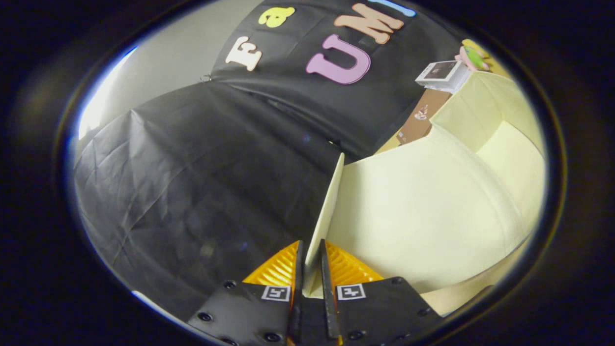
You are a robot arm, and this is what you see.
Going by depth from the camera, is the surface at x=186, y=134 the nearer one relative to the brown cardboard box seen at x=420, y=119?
nope
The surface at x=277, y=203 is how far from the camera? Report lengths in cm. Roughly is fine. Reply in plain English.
The image puts the surface at x=277, y=203 at a depth of 52 cm.
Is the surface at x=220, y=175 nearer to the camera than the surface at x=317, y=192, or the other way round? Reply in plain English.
The surface at x=317, y=192 and the surface at x=220, y=175 differ in depth, and the closer of them is the surface at x=220, y=175.
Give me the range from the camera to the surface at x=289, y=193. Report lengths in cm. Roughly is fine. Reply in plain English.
The surface at x=289, y=193 lies at roughly 56 cm from the camera.
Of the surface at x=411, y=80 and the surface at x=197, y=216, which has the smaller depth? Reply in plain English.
For the surface at x=411, y=80 versus the surface at x=197, y=216, closer to the camera is the surface at x=197, y=216.
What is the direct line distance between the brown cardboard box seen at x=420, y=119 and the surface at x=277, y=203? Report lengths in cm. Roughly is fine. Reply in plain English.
A straight line from the brown cardboard box seen at x=420, y=119 to the surface at x=277, y=203 would be 59 cm long.
